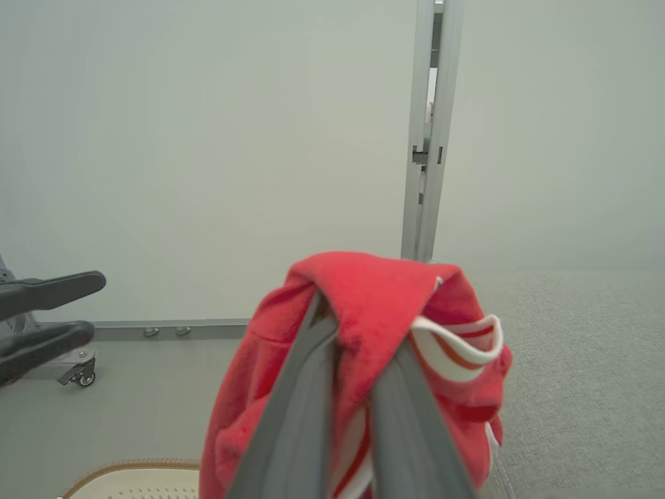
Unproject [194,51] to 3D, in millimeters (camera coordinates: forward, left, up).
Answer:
(592, 243, 350)

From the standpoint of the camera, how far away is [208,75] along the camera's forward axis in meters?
0.609

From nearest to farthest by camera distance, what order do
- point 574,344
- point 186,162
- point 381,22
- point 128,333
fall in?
point 574,344
point 381,22
point 186,162
point 128,333

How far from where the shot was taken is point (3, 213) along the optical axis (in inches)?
27.83

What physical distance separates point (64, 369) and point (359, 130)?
80.8 centimetres

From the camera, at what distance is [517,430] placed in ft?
0.870

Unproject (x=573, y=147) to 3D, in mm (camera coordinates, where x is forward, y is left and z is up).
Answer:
(650, -478, 202)

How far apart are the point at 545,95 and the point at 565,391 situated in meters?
0.567

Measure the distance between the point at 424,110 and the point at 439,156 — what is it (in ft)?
0.305

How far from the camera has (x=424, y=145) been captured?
2.208 ft

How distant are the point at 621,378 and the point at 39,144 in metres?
0.956

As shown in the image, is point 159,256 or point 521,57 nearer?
point 521,57

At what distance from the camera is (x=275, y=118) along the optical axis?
0.642 m

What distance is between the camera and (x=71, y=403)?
701 mm

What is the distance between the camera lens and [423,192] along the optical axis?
2.319 ft

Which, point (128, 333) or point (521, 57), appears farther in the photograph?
point (128, 333)

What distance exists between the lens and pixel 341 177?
0.689 metres

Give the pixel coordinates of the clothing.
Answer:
[374, 291]
